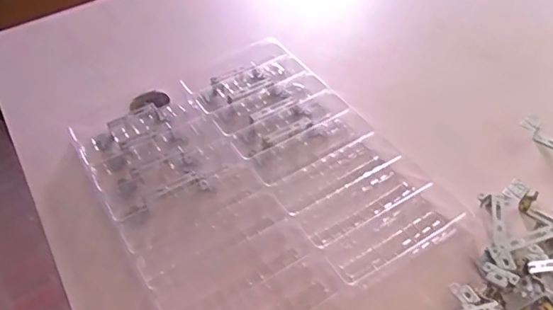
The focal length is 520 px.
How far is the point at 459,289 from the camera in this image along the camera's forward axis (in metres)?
0.507

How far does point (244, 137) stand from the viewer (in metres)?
0.701

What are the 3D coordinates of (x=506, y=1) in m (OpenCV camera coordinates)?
(0.486, -0.324, 1.092)

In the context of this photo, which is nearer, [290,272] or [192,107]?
[290,272]

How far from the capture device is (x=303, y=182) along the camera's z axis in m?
0.640

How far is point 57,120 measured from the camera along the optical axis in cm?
100.8

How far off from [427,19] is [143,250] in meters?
0.597

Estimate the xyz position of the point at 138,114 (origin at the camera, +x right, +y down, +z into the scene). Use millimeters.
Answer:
(-201, -59, 755)

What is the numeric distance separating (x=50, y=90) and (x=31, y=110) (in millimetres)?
94

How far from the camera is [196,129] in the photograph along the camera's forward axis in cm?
73.3

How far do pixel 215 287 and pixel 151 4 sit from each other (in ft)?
2.198

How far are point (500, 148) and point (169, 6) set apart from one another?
27.61 inches

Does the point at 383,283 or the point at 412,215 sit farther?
the point at 412,215

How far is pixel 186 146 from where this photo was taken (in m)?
0.708

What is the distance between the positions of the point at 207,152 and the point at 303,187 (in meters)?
0.144

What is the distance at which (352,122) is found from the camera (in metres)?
0.702

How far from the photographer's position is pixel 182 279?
55.9 centimetres

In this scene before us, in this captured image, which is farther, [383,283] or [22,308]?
[22,308]

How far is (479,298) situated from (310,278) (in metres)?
0.167

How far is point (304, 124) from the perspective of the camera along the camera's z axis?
0.692 metres

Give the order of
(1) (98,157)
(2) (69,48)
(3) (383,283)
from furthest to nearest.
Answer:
1. (2) (69,48)
2. (1) (98,157)
3. (3) (383,283)

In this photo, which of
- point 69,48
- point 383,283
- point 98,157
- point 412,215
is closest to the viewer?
point 383,283

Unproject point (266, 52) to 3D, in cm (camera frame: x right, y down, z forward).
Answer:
(-1.6, -16.4, 82.3)
